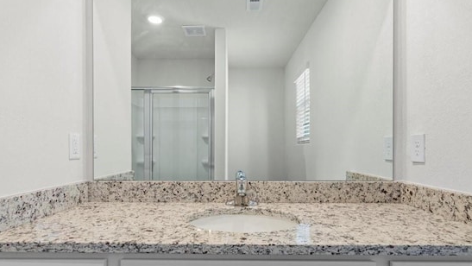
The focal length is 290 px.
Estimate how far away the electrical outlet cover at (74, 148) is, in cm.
126.3
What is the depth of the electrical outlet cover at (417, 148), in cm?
118.9
